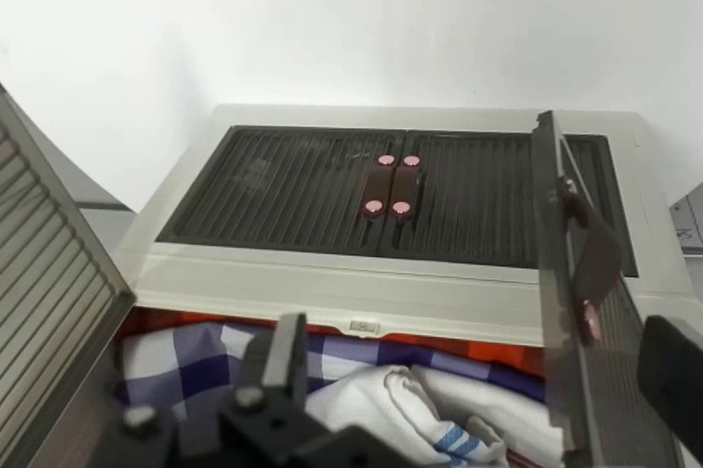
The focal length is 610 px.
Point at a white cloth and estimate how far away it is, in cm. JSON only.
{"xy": [378, 401], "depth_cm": 45.2}
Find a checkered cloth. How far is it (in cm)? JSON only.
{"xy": [180, 360], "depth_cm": 50.4}
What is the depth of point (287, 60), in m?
0.651
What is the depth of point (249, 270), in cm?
48.7
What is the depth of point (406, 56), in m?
0.621
